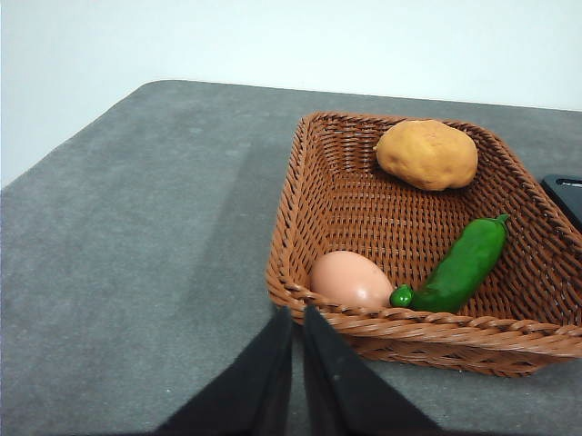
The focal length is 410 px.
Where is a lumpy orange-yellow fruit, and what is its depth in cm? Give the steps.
Position in the image: (426, 154)
Opposite edges: (383, 135), (475, 175)
Size in the image = sqrt((475 - 383)^2 + (175 - 135)^2) = 100 px
Physical size ≈ 9.2 cm
Distance from the camera = focal length * physical size / size in the image = 410 * 9.2 / 100 = 37.7 cm
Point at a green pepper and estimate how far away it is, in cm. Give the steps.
Position in the image: (457, 268)
Opposite edges: (446, 255), (476, 289)
Size in the image = sqrt((476 - 446)^2 + (289 - 255)^2) = 45 px
Physical size ≈ 2.9 cm
Distance from the camera = focal length * physical size / size in the image = 410 * 2.9 / 45 = 26.4 cm
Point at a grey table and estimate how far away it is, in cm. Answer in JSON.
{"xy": [136, 235], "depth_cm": 34.1}
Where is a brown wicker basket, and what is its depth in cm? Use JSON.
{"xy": [314, 196], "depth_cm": 33.5}
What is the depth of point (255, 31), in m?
0.665
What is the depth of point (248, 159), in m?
0.474
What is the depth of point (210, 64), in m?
0.697
